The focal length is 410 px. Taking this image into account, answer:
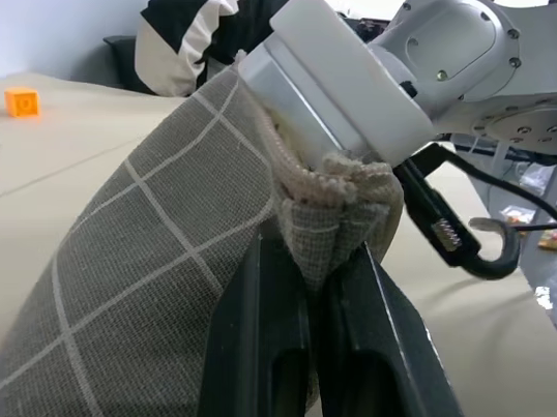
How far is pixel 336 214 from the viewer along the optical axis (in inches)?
2.55

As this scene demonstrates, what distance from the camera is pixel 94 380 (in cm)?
8.5

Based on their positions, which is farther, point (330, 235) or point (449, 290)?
point (449, 290)

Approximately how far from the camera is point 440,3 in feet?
0.554

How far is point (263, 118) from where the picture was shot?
0.094 meters

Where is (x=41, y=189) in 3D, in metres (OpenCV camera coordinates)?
(-0.196, -0.015, 0.330)

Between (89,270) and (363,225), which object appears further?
(89,270)

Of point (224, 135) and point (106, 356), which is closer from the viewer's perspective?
point (106, 356)

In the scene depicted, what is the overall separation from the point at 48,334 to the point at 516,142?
22.3cm

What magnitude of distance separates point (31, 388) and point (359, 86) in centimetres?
9.8

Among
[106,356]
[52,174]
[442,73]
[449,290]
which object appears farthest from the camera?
[52,174]

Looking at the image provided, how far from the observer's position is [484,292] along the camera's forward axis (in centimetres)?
27.9

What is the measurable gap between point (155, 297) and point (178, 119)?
0.060m

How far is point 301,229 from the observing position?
6.4 cm

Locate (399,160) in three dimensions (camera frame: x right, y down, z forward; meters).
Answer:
(0.025, -0.010, 0.085)

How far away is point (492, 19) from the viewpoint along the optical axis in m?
0.170

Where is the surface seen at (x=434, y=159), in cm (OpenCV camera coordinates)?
(6.7, -2.1, 17.6)

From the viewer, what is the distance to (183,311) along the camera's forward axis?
0.291 feet

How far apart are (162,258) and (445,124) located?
13.9cm

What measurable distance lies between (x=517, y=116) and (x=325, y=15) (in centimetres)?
14.4

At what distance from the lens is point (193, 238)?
0.101 meters

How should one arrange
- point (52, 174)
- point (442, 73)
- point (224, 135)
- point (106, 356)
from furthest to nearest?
point (52, 174) → point (442, 73) → point (224, 135) → point (106, 356)
